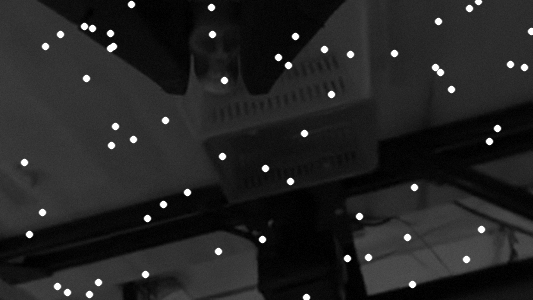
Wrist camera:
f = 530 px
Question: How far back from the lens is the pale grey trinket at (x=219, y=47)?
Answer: About 10.4 centimetres from the camera.

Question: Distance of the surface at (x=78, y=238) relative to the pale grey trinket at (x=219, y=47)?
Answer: Around 59.0 centimetres, point to point.

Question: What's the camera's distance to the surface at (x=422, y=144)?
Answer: The surface at (x=422, y=144) sits about 58.4 centimetres away.

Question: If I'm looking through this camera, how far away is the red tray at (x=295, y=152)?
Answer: I'd estimate 55.5 centimetres.

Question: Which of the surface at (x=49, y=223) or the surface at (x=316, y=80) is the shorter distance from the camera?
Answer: That's the surface at (x=316, y=80).

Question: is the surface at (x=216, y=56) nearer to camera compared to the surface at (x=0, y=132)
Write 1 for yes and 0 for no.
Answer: 1

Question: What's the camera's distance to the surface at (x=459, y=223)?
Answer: The depth is 261.3 centimetres.

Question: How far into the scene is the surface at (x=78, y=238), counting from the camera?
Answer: Looks like 63.7 centimetres.

